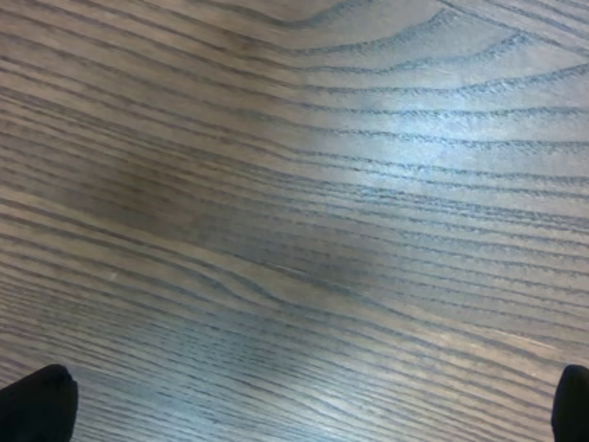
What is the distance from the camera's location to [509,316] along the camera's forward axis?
0.20m

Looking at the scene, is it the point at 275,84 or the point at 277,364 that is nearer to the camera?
the point at 275,84

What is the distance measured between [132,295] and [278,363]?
7.2cm

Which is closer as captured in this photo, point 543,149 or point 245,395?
point 543,149

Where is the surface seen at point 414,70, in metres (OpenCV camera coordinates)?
(0.048, -0.060, 0.181)

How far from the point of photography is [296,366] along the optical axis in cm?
20.4

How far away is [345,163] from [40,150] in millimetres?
127

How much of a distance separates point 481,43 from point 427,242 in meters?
0.08

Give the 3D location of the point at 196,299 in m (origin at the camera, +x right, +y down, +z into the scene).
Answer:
(-0.043, 0.035, 0.199)

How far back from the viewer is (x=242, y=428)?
0.688 ft

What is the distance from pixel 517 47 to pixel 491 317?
0.373 ft

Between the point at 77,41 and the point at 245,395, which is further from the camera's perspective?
the point at 245,395

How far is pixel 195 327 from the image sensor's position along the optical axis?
0.20 meters

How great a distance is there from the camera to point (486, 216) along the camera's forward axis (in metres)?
0.19

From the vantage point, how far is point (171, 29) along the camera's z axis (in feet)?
0.59

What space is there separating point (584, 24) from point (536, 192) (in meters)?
0.07

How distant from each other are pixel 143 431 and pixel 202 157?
13.2 centimetres

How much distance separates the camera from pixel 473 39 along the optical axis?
0.584 ft

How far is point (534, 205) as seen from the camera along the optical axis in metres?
0.19

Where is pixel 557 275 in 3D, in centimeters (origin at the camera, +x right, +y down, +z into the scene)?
(11.6, 2.4, 19.3)

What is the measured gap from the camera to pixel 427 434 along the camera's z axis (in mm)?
208
